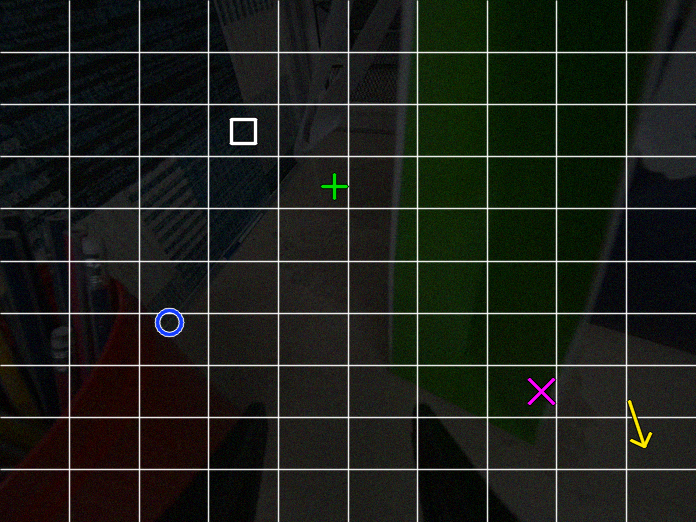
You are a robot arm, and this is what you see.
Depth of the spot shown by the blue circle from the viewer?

34.7 centimetres

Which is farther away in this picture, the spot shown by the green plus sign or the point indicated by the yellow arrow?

the spot shown by the green plus sign

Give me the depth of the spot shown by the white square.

40.9 centimetres

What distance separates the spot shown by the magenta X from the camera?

15.1 centimetres

